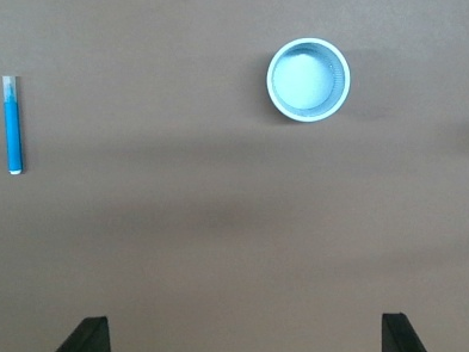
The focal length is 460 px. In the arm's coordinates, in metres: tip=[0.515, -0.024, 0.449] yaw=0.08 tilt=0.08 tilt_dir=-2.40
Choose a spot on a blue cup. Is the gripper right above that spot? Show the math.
Blue cup: at (309, 80)
Spot straight below the gripper: (286, 143)
Offset right in the image ≈ 0.030 m
Offset up in the image ≈ 0.082 m
Image right, in the arm's axes = (cos(yaw), sin(yaw)) = (cos(0.08), sin(0.08)) = (0.997, 0.080)
Image up, in the arm's axes = (-sin(yaw), cos(yaw)) = (-0.080, 0.997)
Move = offset right × image right + offset up × image up = 0.030 × (0.997, 0.080) + 0.082 × (-0.080, 0.997) = (0.023, 0.084) m
Goal = tip + move = (0.515, -0.024) + (0.023, 0.084) = (0.538, 0.060) m
Length of the move = √(0.023² + 0.084²) = 0.087 m
Lined up (within 0.02 m)? 0.087 ≥ 0.02, so no
